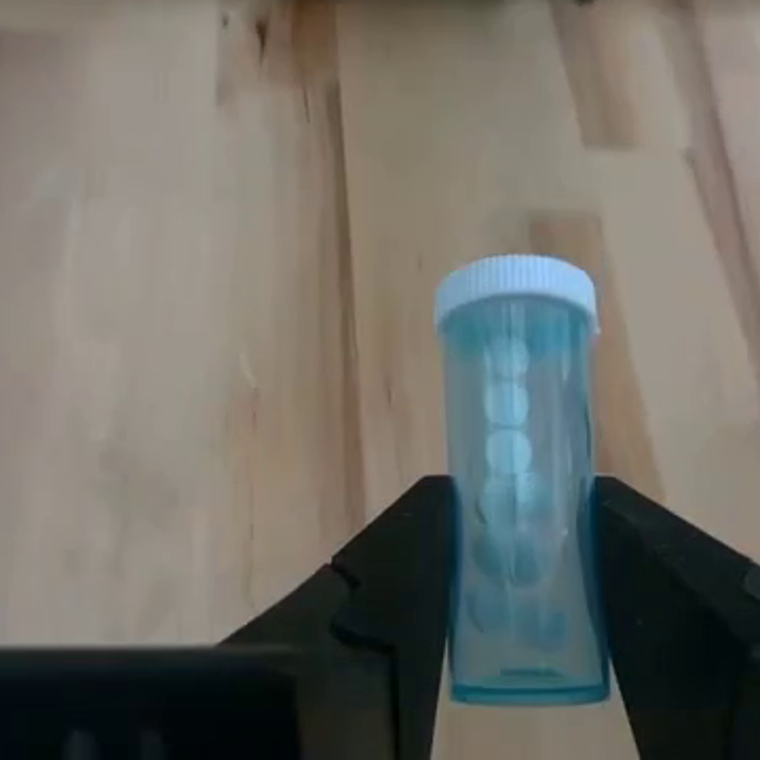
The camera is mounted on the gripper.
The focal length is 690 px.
- Tell me how long the teal vial is, end to end. [millimeters] Number only.
= 59
- Can you tell whether the teal vial is broader than 46 millimeters?
= no
- the depth at the teal vial in millimeters? Number only.
= 92
